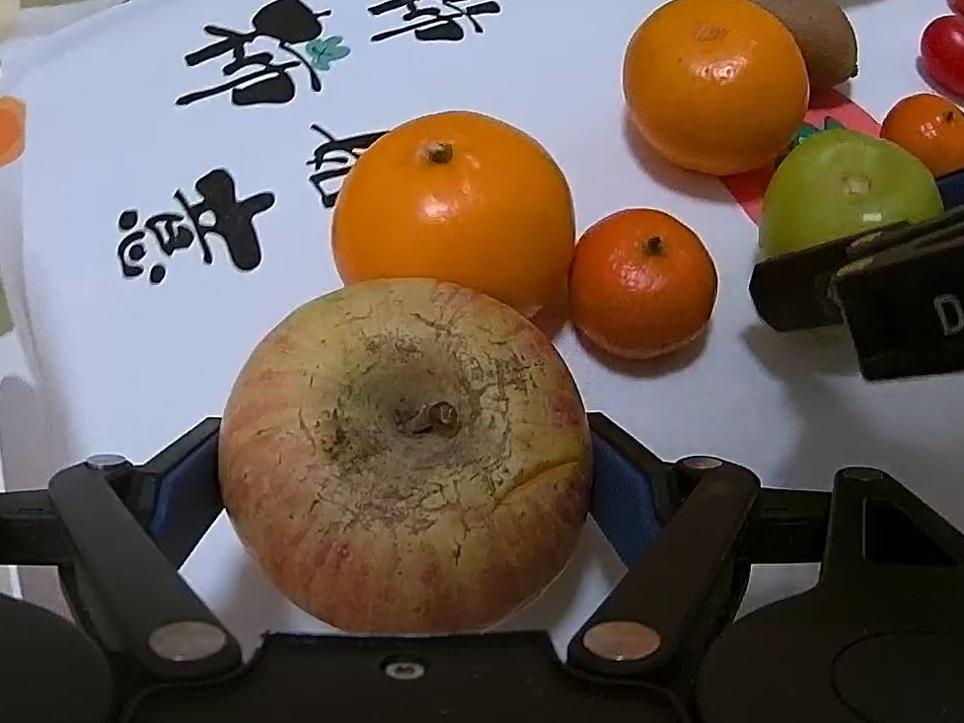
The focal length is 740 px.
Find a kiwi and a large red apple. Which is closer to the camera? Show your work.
Kiwi: pixel (823, 34), depth ≈ 21.4 cm
Large red apple: pixel (402, 439), depth ≈ 11.6 cm
Comparison: 11.6 < 21.4
Closer: large red apple
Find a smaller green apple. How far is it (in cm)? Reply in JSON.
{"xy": [846, 180], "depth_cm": 15.8}
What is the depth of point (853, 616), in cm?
5.7
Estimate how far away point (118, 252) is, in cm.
23.2
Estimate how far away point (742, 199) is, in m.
0.214
